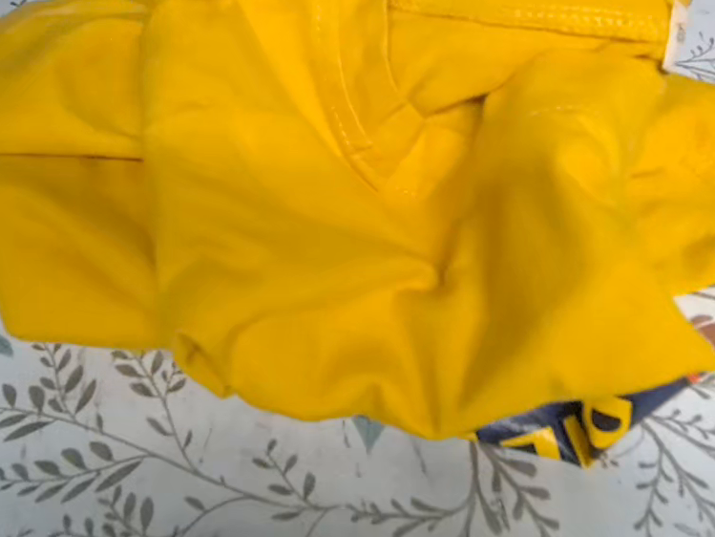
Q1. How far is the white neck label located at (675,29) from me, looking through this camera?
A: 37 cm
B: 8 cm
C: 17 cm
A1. C

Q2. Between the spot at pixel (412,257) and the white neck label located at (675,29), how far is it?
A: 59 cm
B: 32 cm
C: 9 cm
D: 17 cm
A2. C

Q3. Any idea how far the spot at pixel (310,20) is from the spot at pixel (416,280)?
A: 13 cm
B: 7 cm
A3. B

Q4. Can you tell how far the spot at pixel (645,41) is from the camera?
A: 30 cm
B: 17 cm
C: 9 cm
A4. B

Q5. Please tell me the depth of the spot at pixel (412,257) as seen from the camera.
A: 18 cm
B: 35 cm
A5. A

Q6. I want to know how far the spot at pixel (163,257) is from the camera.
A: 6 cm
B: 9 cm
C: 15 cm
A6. C

